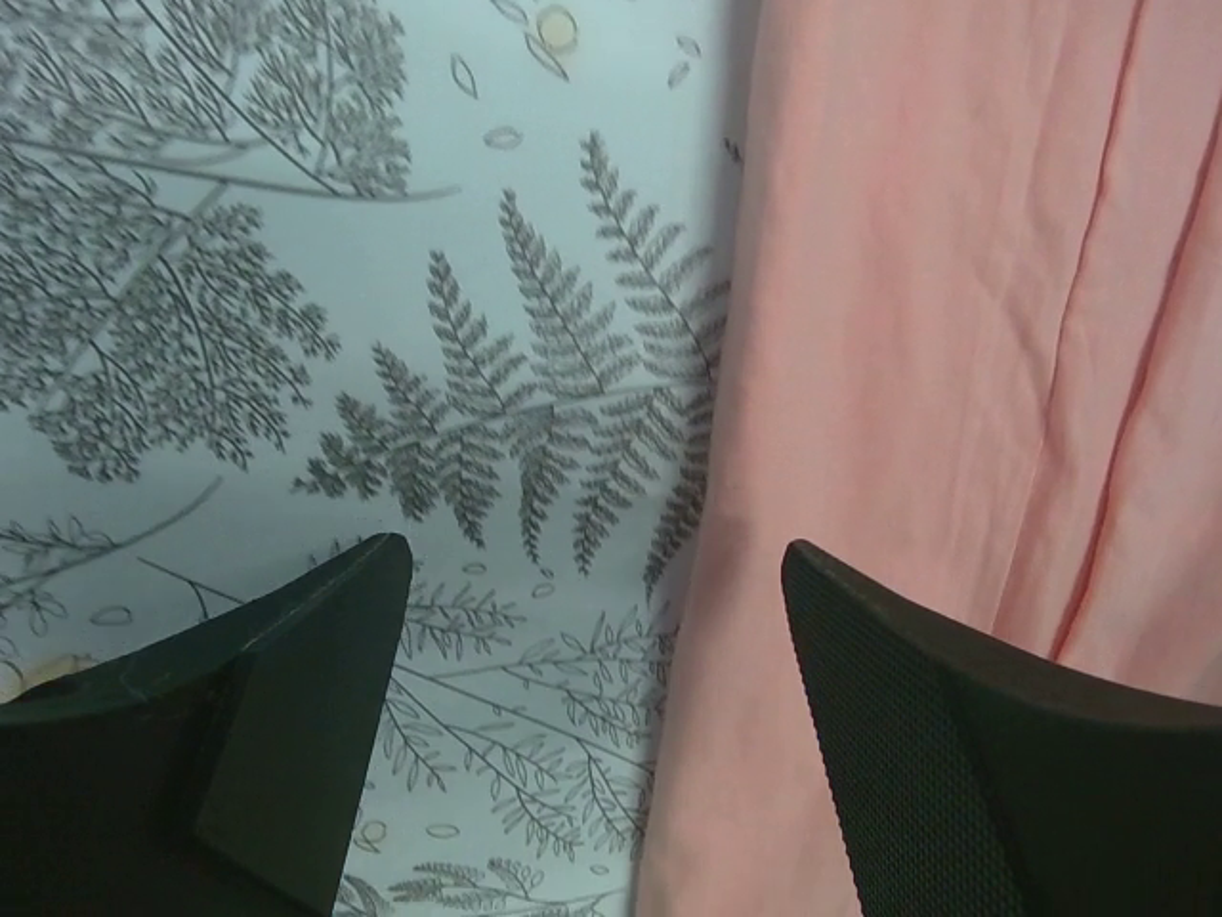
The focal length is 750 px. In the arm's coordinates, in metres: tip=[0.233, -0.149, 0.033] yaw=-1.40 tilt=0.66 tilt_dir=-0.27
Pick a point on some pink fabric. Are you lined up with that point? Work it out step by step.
Pink fabric: pixel (969, 400)
Where the gripper would land, going straight down: (563, 523)
Gap right in the image ~ 0.104 m
Gap up in the image ~ 0.022 m
Image right, in the arm's axes = (cos(yaw), sin(yaw)) = (cos(-1.40), sin(-1.40)) = (0.170, -0.985)
Image up, in the arm's axes = (-sin(yaw), cos(yaw)) = (0.985, 0.170)
Move = gap right * image right + gap up * image up = 0.104 * (0.170, -0.985) + 0.022 * (0.985, 0.170) = (0.039, -0.099) m
Goal = tip + move = (0.233, -0.149) + (0.039, -0.099) = (0.272, -0.248) m
Distance to move = sqrt(0.039**2 + (-0.099)**2) = 0.106 m
Lined up (within 0.02 m)? 0.106 >= 0.02, so no
